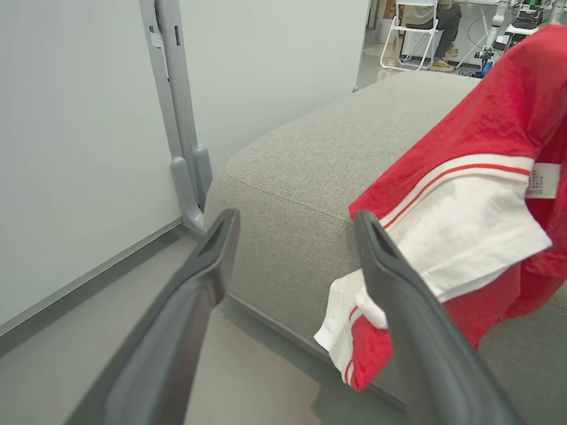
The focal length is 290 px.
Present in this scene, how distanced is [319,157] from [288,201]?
0.296ft

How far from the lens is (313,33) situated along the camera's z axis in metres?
0.939

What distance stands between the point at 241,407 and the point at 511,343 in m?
0.414

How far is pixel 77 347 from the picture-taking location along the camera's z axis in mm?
542

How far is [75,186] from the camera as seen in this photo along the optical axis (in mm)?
535

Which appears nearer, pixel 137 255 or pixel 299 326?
pixel 299 326

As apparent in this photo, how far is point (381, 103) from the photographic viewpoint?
2.060ft

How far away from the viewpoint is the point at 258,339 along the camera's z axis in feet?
1.879

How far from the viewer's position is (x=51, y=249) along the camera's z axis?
53.4cm

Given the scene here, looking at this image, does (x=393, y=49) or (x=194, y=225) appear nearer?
(x=194, y=225)

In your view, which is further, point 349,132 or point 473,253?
point 349,132

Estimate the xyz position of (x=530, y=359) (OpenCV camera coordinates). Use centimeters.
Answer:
(24.3, 14.5, 26.1)

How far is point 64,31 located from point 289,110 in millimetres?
656

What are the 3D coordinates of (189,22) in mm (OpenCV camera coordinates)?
(-194, -394, 604)

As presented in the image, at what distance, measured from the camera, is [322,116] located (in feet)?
1.875

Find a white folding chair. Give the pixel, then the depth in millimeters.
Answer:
(414, 30), 2435 millimeters

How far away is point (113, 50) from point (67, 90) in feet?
0.351

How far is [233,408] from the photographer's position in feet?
1.532
